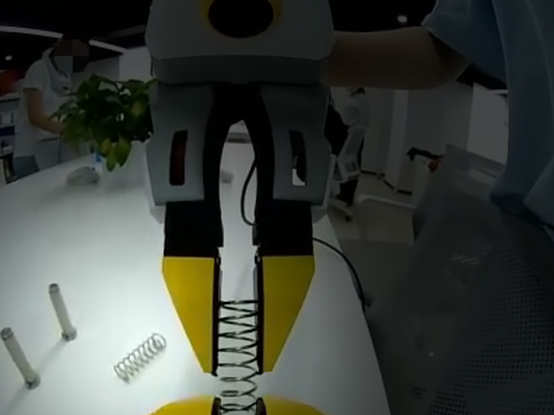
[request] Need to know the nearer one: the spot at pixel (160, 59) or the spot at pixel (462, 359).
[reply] the spot at pixel (160, 59)
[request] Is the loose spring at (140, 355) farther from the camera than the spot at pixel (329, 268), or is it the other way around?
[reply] the spot at pixel (329, 268)
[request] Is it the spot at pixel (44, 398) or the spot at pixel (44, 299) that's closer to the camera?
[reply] the spot at pixel (44, 398)
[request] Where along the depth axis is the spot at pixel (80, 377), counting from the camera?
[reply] 16.9 centimetres
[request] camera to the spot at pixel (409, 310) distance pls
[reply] 25.9 centimetres
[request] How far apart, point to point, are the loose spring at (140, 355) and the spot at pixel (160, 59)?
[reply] 21.6 centimetres
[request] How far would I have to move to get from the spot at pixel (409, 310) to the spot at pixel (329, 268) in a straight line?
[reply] 14.7 centimetres
